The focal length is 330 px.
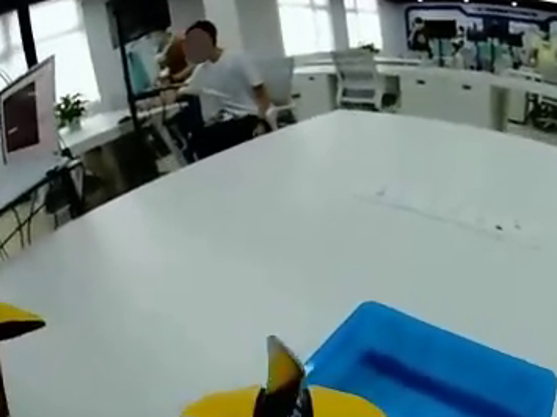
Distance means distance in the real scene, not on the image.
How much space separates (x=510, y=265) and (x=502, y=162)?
1.255 ft

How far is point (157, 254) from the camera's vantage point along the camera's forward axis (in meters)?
0.458

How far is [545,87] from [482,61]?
2605mm

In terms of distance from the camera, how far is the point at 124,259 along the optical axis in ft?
1.497

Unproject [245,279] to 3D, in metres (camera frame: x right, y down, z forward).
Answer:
(-0.039, 0.084, 0.385)

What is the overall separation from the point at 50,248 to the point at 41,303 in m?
0.182

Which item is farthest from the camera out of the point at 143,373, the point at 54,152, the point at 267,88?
the point at 267,88

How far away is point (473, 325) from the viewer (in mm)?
267

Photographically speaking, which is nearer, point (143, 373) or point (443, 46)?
point (143, 373)

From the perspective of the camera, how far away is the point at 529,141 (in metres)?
0.711

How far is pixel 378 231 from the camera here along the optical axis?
17.16 inches

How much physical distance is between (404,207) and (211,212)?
315 mm

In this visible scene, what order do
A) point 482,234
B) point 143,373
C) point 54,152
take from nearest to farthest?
point 143,373, point 482,234, point 54,152

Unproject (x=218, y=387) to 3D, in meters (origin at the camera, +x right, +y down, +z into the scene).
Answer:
(-0.052, 0.154, 0.252)

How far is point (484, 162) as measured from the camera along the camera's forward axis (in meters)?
0.611

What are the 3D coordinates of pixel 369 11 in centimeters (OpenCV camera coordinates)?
(177.9, -391.5, 556.4)

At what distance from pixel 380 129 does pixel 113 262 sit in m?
0.757

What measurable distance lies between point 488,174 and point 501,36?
15.512ft

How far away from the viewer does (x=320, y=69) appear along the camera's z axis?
3.164 meters

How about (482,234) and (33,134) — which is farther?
(33,134)

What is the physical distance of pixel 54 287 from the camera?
1.340 feet

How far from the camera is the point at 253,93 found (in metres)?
2.056

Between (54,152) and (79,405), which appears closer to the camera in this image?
(79,405)
